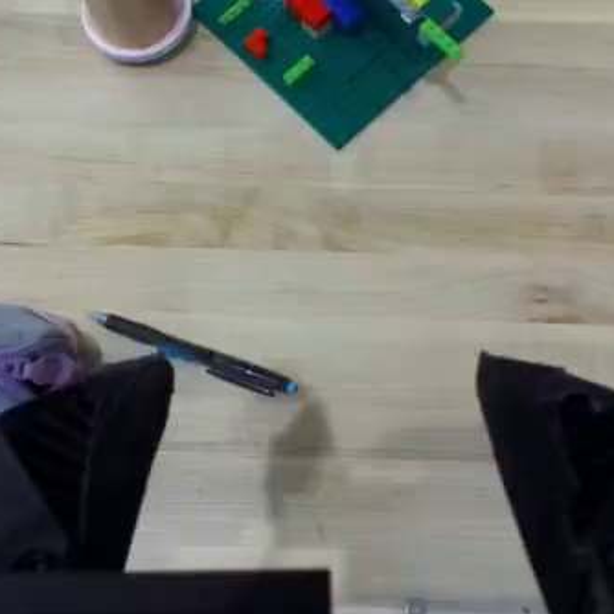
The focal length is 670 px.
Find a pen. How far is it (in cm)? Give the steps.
Location: (236, 370)
Edge pixels: (94, 320), (295, 392)
Apparent size = sqrt((295 - 94)^2 + (392 - 320)^2) = 214 px
Real size: about 14.2 cm
Depth = focal length * real size / apparent size = 670 * 14.2 / 214 = 44.5 cm
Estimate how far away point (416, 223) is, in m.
0.460
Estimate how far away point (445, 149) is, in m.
0.472
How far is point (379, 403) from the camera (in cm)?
43.3
